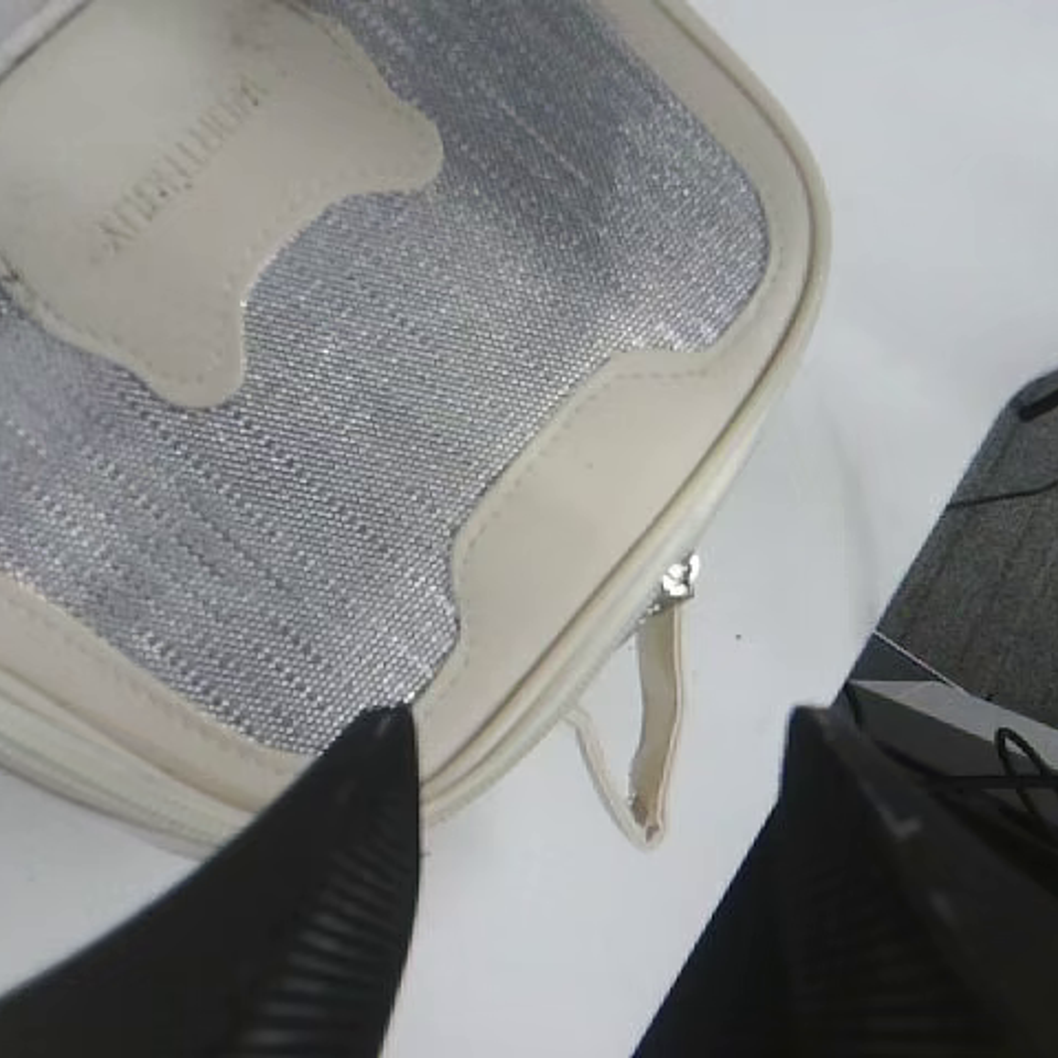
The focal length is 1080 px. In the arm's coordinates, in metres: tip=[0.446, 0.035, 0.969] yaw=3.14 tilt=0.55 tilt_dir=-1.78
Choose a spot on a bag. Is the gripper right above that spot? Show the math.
Bag: at (333, 347)
Where the gripper would land: (547, 764)
Offset right in the picture: about -0.038 m
Offset up in the picture: about 0.070 m
Picture right, in the arm's axes = (cos(yaw), sin(yaw)) = (cos(3.14), sin(3.14)) = (-1.000, 0.002)
Picture up, in the arm's axes = (-sin(yaw), cos(yaw)) = (-0.002, -1.000)
Move = offset right * picture right + offset up * picture up = -0.038 * (-1.000, 0.002) + 0.070 * (-0.002, -1.000) = (0.038, -0.070) m
Target = tip + move = (0.446, 0.035) + (0.038, -0.070) = (0.484, -0.035) m
Distance to move = sqrt(0.038^2 + (-0.070)^2) = 0.080 m
Lined up (within 0.02 m)? 0.080 >= 0.02, so no
